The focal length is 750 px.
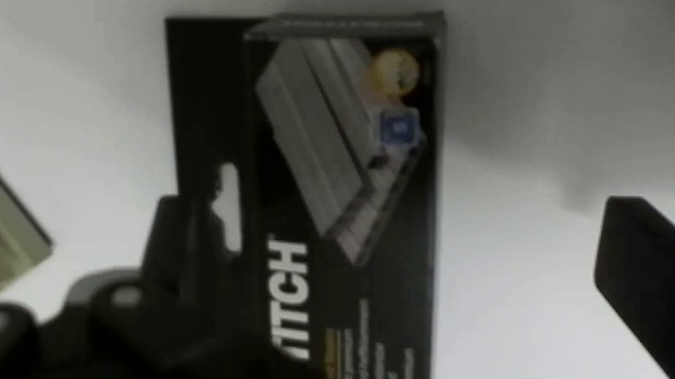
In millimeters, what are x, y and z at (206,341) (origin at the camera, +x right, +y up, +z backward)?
(-17, -20, -98)

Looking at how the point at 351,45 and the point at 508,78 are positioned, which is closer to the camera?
the point at 351,45

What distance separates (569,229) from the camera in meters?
0.20

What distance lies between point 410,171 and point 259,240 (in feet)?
0.13

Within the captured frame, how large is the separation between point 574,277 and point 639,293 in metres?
0.05

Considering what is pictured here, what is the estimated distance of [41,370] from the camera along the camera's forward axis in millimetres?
107

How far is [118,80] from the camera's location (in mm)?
208

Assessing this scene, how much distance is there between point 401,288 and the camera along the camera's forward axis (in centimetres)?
17.6

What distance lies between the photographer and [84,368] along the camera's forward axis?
111 millimetres

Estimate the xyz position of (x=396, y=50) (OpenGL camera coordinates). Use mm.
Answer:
(12, 29, -157)

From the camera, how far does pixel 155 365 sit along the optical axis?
0.10 metres

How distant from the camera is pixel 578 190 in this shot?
19.4 centimetres

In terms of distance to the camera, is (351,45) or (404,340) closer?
(351,45)

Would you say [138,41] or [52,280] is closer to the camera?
[138,41]

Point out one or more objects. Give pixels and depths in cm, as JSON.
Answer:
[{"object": "black box", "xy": [350, 179], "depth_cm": 16.8}]

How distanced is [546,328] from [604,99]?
63 millimetres

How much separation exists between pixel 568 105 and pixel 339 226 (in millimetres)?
63

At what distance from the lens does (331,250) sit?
17.5 cm
